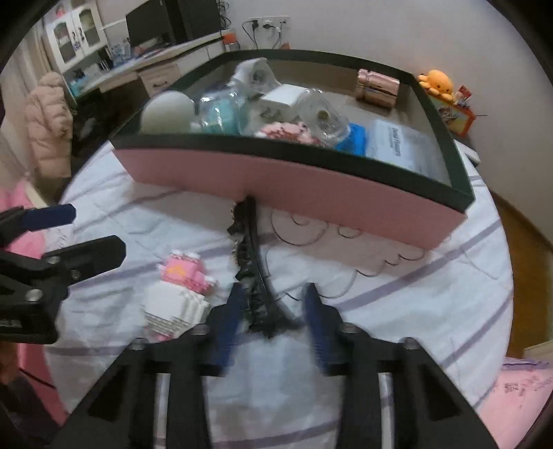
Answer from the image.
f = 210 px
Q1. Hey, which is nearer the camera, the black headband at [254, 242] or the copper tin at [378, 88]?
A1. the black headband

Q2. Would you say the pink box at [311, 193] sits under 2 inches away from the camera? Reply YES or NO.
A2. NO

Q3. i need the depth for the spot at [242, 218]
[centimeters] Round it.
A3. about 14 centimeters

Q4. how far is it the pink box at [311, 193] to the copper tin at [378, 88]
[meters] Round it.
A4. about 0.19 meters

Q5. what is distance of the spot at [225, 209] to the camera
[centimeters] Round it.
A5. about 15 centimeters

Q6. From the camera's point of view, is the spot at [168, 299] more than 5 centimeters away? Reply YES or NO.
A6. YES

